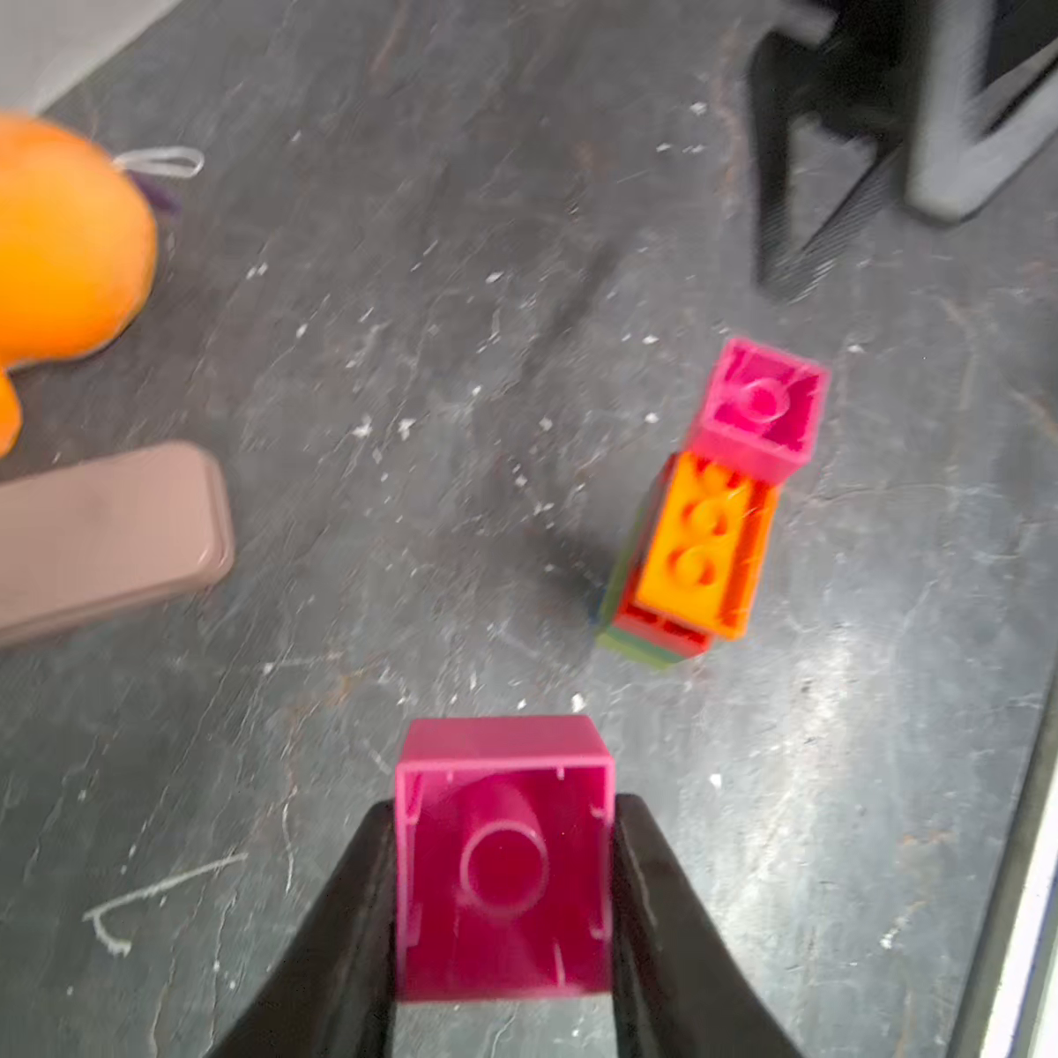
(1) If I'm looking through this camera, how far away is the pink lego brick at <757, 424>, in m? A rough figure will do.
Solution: approx. 0.17 m
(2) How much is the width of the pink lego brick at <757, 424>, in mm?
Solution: approx. 33 mm
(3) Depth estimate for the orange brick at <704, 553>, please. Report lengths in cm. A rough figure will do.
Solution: approx. 18 cm
